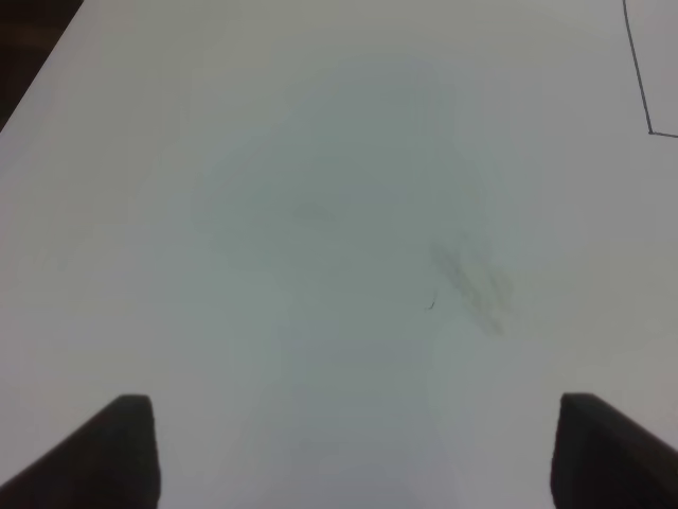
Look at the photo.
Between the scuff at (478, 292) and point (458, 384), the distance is six centimetres.
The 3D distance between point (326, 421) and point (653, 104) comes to thirty-six centimetres.
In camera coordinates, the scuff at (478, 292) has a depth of forty-one centimetres.
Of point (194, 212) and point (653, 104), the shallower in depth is point (194, 212).
